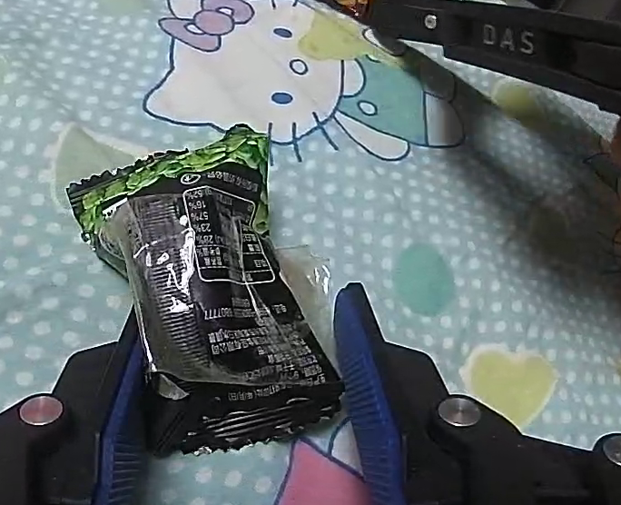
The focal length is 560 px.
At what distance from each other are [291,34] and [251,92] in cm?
4.5

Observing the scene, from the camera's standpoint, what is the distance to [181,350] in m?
0.098

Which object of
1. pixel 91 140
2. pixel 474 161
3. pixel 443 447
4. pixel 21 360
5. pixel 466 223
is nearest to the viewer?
pixel 443 447

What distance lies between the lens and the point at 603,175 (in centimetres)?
23.3

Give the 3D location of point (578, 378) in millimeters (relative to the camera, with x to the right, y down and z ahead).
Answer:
(83, 40, 155)

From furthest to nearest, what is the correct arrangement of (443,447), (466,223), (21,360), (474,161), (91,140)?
(474,161), (466,223), (91,140), (21,360), (443,447)

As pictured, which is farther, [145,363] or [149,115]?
[149,115]

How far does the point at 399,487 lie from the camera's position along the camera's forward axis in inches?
2.75

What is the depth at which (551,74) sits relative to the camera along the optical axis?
127 millimetres

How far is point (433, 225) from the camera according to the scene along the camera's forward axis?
0.174 meters

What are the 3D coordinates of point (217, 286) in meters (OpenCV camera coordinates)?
(-0.018, 0.007, 0.106)

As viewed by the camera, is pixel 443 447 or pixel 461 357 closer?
pixel 443 447

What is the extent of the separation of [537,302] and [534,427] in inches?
1.75

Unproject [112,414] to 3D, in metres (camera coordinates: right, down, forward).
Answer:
(-0.029, 0.025, 0.078)

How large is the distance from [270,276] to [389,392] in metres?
0.039

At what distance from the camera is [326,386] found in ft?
0.359

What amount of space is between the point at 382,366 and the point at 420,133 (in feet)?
0.417

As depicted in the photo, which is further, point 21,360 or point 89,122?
point 89,122

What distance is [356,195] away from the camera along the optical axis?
16.8 cm

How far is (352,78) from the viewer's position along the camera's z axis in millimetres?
204

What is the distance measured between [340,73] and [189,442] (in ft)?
0.489

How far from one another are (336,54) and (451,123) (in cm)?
5.3

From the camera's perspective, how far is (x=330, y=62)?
20.5cm
